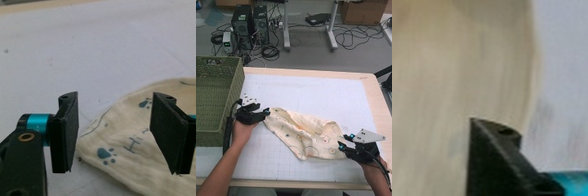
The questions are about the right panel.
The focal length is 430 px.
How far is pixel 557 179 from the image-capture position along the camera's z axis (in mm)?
82

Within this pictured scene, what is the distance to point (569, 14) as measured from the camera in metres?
0.248

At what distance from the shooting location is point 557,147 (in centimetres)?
18.8

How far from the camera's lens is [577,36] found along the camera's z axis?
239mm

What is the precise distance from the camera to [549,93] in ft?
0.678

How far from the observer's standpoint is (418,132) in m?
0.144

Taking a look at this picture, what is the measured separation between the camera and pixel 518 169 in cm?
8.2

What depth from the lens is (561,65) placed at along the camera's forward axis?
0.725ft
